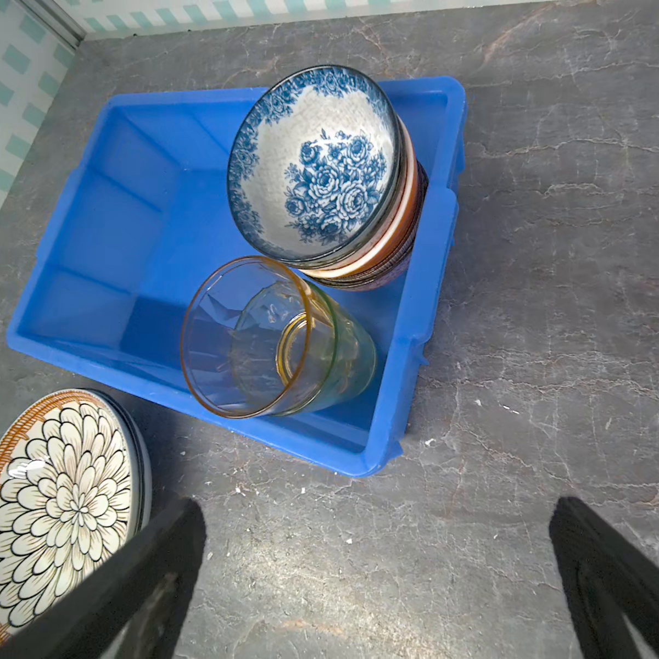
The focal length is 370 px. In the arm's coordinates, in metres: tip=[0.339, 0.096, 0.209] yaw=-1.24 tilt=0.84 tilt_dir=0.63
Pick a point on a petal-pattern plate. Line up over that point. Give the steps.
Petal-pattern plate: at (52, 501)
Where the gripper would land: (455, 474)
Gap right in the image ≈ -0.396 m
Gap up in the image ≈ -0.028 m
Image right, in the arm's axes = (cos(yaw), sin(yaw)) = (cos(-1.24), sin(-1.24)) = (0.325, -0.946)
Image up, in the arm's axes = (-sin(yaw), cos(yaw)) = (0.946, 0.325)
Move = gap right × image right + gap up × image up = -0.396 × (0.325, -0.946) + (-0.028) × (0.946, 0.325) = (-0.155, 0.366) m
New position = tip + move = (0.339, 0.096) + (-0.155, 0.366) = (0.184, 0.462) m
Distance to move = √((-0.155)² + 0.366²) = 0.397 m
Lined up before moving (within 0.02 m)? 0.397 ≥ 0.02, so no
